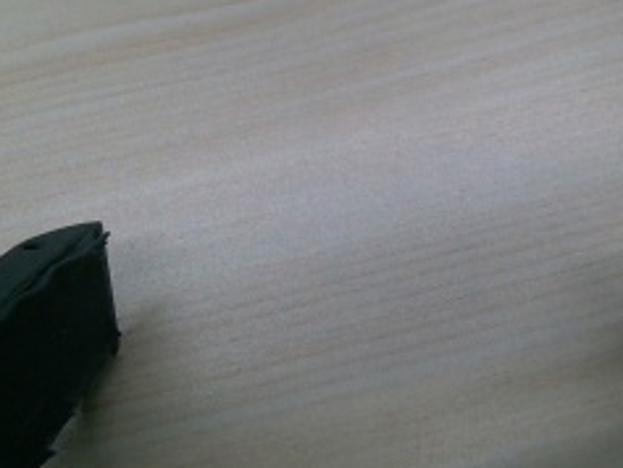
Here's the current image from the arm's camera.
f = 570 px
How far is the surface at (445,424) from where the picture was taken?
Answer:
Approximately 9.8 cm.
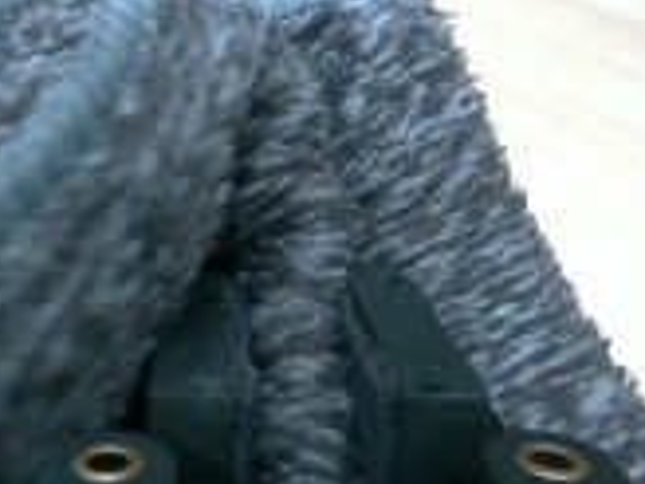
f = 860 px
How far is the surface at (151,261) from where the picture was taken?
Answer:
Approximately 8.6 cm.
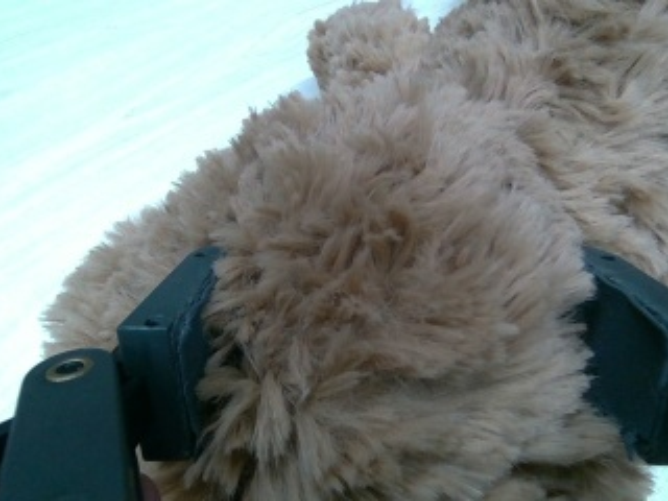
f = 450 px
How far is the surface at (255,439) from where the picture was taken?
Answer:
Approximately 6.9 cm.
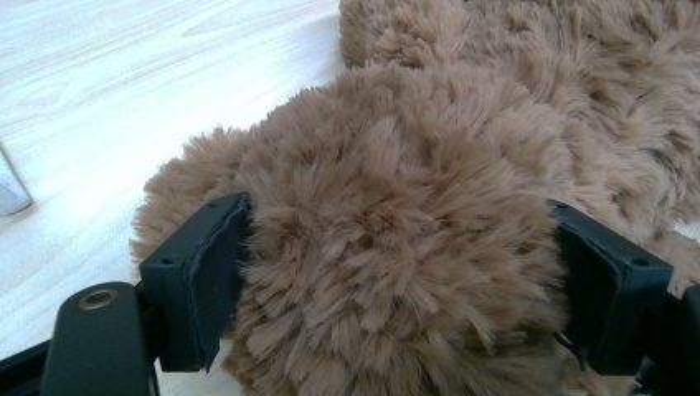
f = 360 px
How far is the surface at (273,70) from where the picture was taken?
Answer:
Approximately 20.5 cm.
